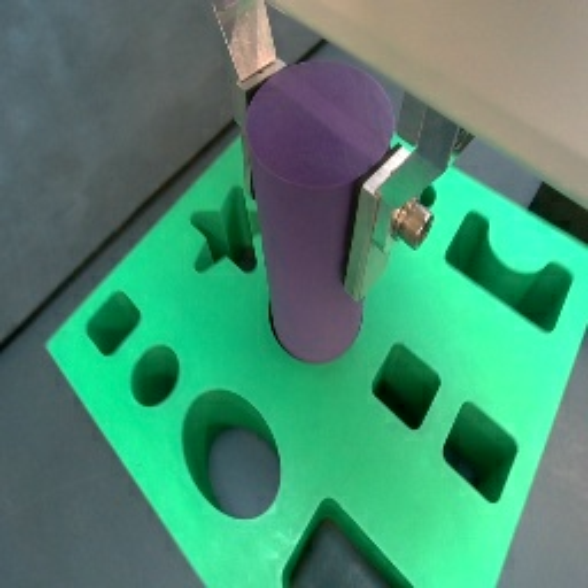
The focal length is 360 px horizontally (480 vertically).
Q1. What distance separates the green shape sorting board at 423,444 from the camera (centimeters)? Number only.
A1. 17

